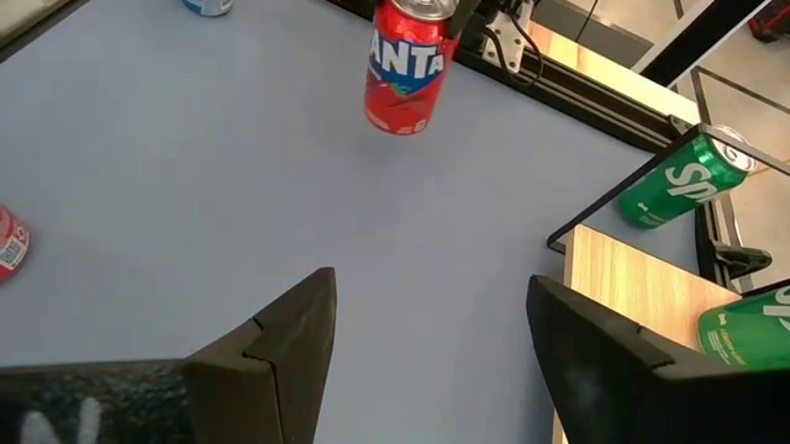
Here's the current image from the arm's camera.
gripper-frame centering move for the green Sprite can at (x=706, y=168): Right: 0.280 m and down: 0.027 m
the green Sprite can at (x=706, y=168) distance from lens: 0.379 m
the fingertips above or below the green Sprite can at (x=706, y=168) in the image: Below
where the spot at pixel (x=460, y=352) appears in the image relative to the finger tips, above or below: Below
